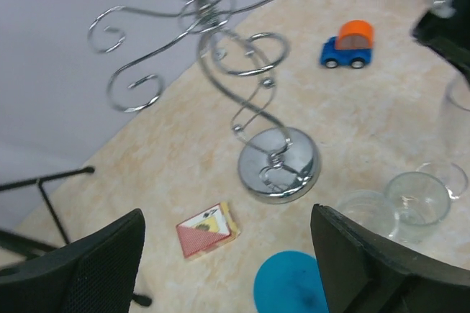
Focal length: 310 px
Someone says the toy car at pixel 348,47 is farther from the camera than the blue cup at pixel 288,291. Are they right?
yes
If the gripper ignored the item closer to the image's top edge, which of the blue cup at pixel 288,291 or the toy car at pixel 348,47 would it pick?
the blue cup
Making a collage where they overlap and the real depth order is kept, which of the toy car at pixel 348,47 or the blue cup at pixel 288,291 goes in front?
the blue cup
